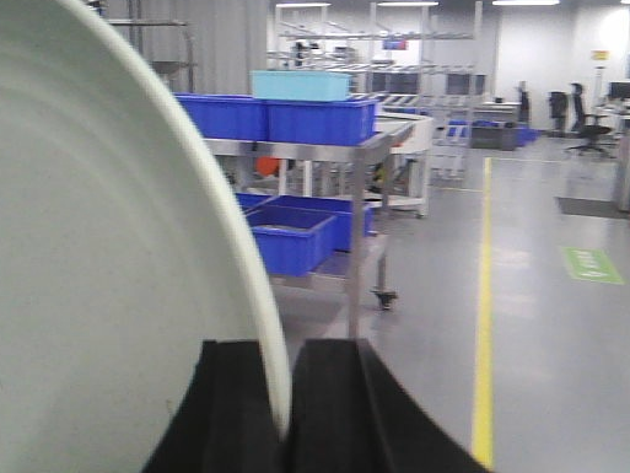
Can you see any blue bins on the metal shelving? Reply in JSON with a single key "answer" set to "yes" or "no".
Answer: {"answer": "yes"}
Who's farther from the camera here, the point at 474,359 or the point at 623,440?
Answer: Farther: the point at 474,359
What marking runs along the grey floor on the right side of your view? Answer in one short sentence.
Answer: A long yellow line runs along the floor.
What's the depth to the spot at 53,286? In m, please.
Answer: It's about 0.15 m away.
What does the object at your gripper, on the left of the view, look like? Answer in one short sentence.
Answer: It is a large, pale, smooth object with a curved edge.
